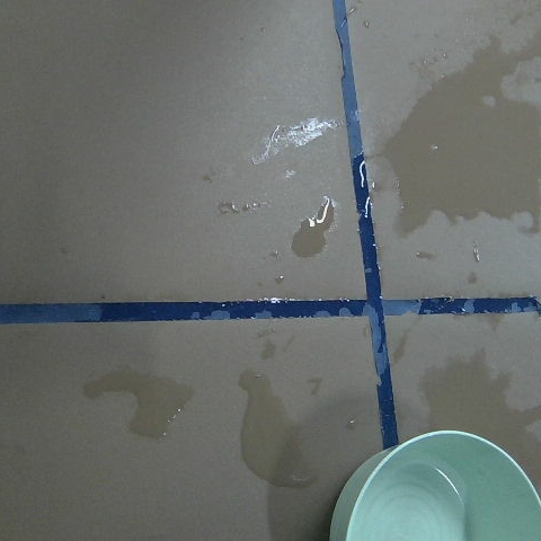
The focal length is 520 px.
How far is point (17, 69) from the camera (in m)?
0.287
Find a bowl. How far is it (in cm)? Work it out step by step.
Position in the image: (446, 485)
Opposite edges: (345, 485), (532, 485)
Size in pixels = 532 - 345 = 187 px
Real size: about 10.0 cm
Depth = focal length * real size / size in pixels = 520 * 10.0 / 187 = 27.8 cm
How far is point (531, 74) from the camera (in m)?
0.406
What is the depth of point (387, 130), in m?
0.352
